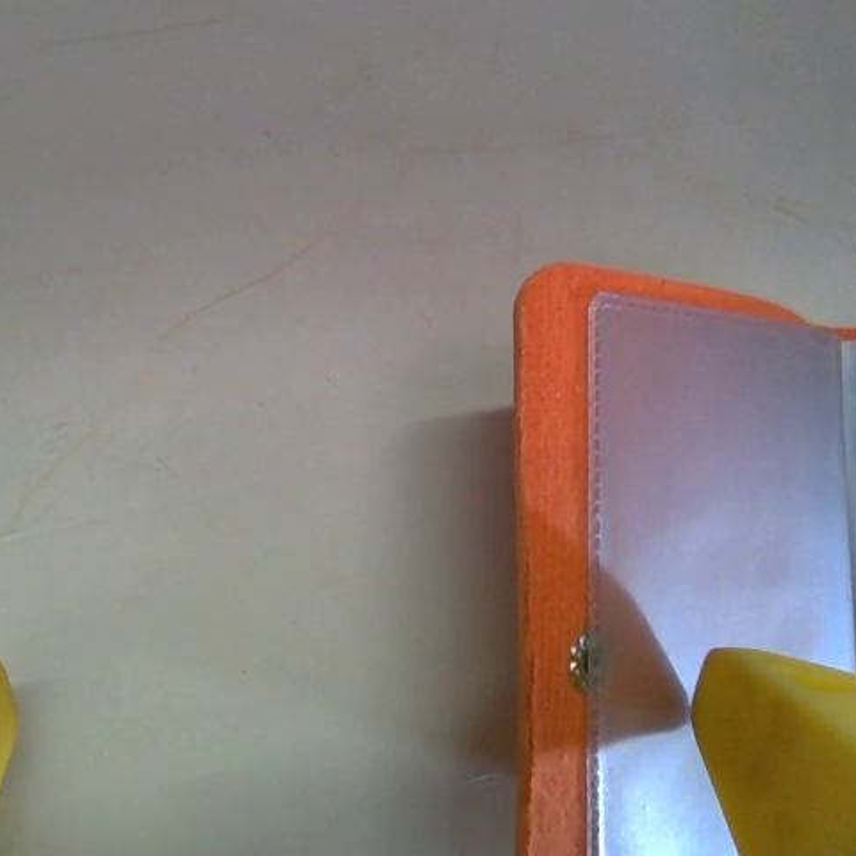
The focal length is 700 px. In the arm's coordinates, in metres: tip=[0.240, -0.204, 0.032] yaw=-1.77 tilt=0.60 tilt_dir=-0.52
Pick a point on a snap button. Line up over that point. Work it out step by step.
Snap button: pixel (585, 662)
Where the gripper would land: (329, 661)
Offset right in the image ≈ 0.027 m
Offset up in the image ≈ 0.004 m
Image right, in the arm's axes = (cos(yaw), sin(yaw)) = (cos(-1.77), sin(-1.77)) = (-0.198, -0.980)
Image up, in the arm's axes = (-sin(yaw), cos(yaw)) = (0.980, -0.198)
Move = offset right · image right + offset up · image up = 0.027 · (-0.198, -0.980) + 0.004 · (0.980, -0.198) = (-0.001, -0.027) m
Goal = tip + move = (0.240, -0.204) + (-0.001, -0.027) = (0.239, -0.231) m
Distance to move = √((-0.001)² + (-0.027)²) = 0.027 m
Lined up already (within 0.02 m)? 0.027 ≥ 0.02, so no
